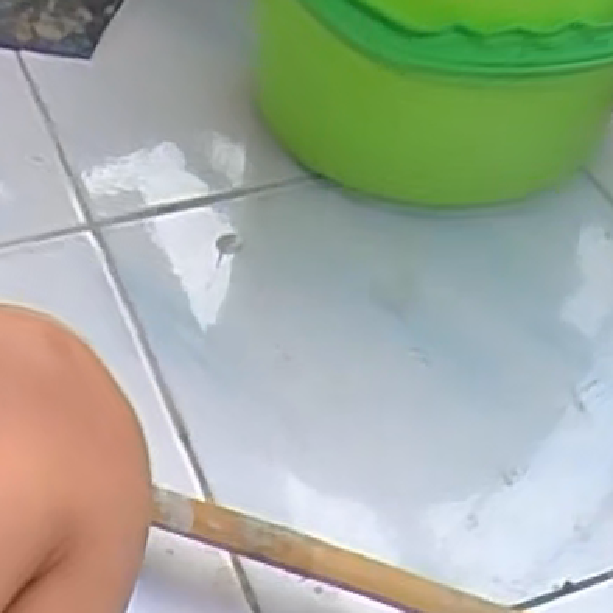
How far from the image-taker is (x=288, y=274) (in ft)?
2.25

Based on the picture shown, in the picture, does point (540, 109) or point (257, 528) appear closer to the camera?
point (257, 528)

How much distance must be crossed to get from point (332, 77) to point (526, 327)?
6.94 inches

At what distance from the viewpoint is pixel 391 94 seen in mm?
655

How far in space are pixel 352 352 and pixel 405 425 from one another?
1.98 inches

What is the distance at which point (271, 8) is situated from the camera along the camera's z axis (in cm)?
67.2

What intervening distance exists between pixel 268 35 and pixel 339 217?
0.12 metres

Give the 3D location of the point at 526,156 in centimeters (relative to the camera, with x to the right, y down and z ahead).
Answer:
(13.2, -9.0, 71.5)

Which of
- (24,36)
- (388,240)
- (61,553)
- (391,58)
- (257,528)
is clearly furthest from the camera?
(24,36)

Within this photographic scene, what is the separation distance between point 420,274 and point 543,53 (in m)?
0.14

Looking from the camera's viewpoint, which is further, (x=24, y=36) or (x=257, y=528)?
(x=24, y=36)

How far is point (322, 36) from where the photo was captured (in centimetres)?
65.4

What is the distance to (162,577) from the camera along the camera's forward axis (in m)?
0.53

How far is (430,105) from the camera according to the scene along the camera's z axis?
655 mm

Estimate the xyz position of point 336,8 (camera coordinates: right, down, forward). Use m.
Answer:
(0.016, -0.158, 0.627)

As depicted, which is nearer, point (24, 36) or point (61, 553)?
point (61, 553)

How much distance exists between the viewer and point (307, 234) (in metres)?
0.70

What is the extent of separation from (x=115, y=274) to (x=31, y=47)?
0.22 m

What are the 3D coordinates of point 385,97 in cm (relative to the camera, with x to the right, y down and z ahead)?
(4.3, -11.6, 65.7)

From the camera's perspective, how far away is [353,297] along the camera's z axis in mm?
675

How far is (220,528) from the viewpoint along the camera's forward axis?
20.27 inches

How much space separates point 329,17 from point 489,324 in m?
0.19

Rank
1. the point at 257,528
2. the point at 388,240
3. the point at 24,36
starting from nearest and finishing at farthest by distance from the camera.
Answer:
the point at 257,528 → the point at 388,240 → the point at 24,36
